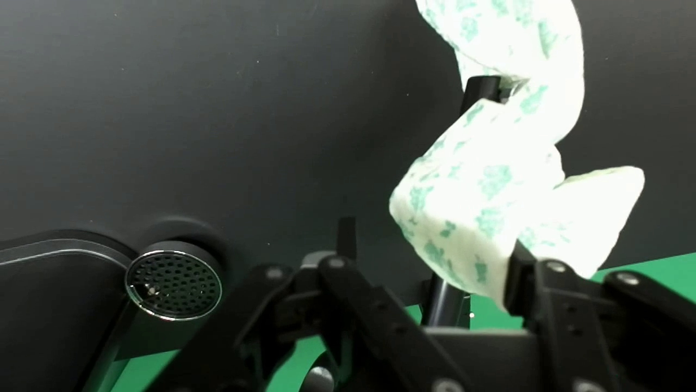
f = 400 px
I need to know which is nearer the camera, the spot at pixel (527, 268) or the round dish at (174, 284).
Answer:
The spot at pixel (527, 268).
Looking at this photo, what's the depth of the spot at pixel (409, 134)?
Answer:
36.4 cm.
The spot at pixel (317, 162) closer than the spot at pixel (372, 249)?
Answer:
Yes.
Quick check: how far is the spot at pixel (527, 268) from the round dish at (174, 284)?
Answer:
35.1 cm.
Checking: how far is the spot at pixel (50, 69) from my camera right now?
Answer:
31.1 cm.
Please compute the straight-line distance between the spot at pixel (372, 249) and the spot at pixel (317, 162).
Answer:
11.9 cm.
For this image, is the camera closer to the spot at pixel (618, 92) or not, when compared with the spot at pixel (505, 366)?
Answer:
No.
